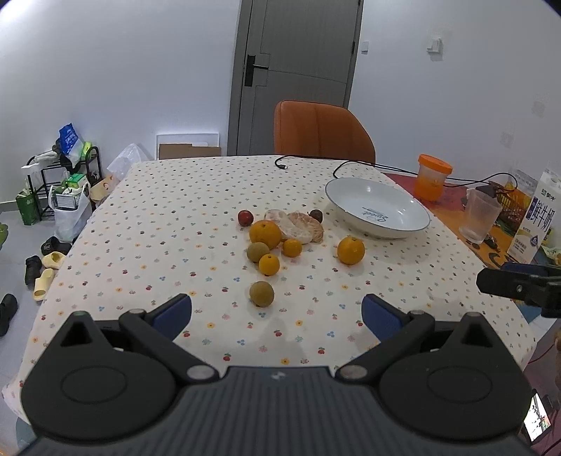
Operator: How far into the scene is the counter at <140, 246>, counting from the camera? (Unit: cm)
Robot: The camera is 32.3cm from the counter at <140, 246>.
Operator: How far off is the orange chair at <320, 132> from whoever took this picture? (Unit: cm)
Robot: The camera is 89.1cm from the orange chair at <320, 132>.
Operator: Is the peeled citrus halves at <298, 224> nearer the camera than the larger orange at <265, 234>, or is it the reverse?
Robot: Should be the larger orange.
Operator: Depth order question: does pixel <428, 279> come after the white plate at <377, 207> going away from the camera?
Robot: No
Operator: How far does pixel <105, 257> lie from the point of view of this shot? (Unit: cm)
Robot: Depth: 29.2cm.
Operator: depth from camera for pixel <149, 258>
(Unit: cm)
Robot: Approximately 30.6cm.
